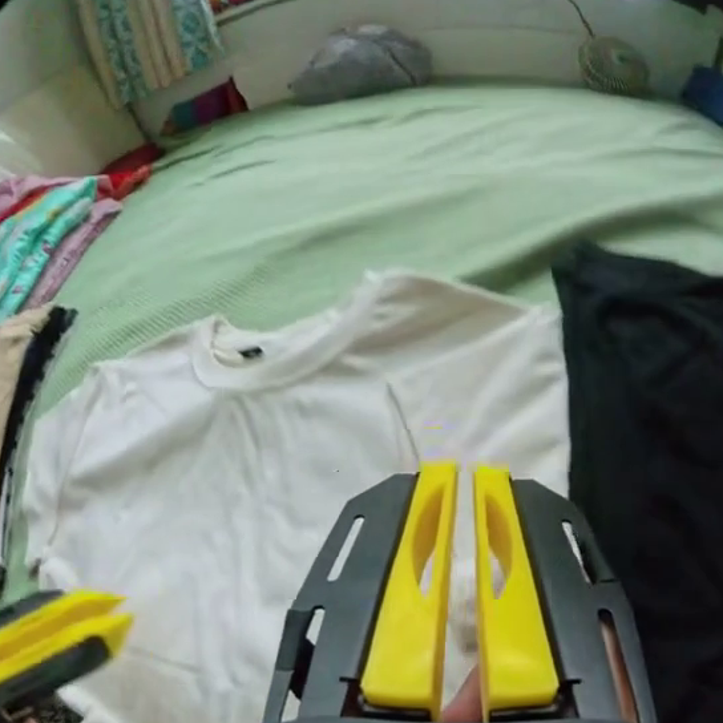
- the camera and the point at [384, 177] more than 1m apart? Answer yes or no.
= No
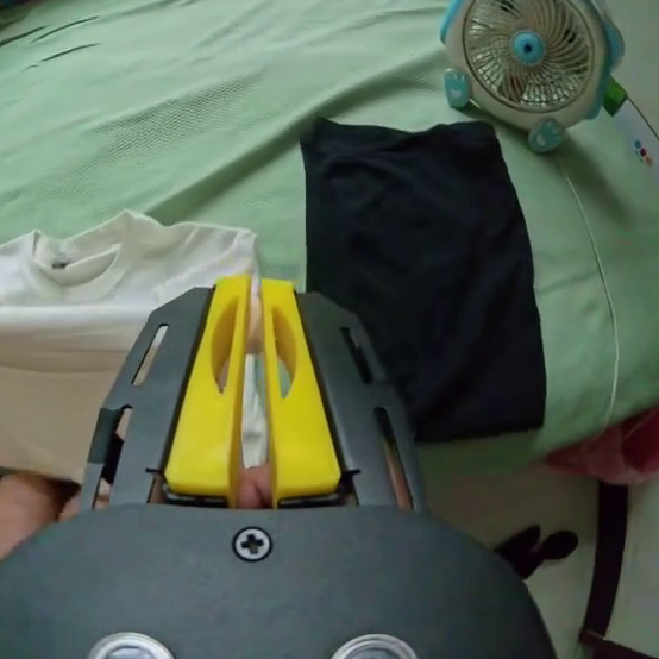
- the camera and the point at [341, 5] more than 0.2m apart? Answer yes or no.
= Yes
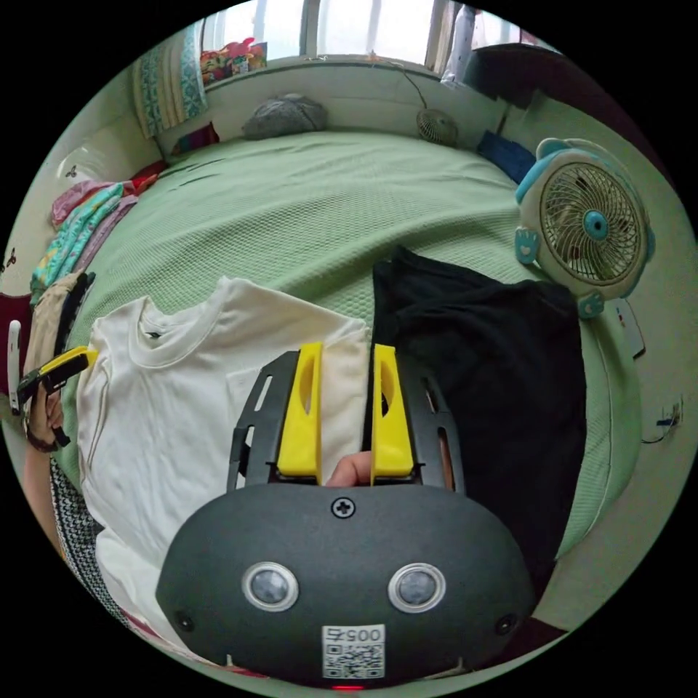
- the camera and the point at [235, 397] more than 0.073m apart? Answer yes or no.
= Yes
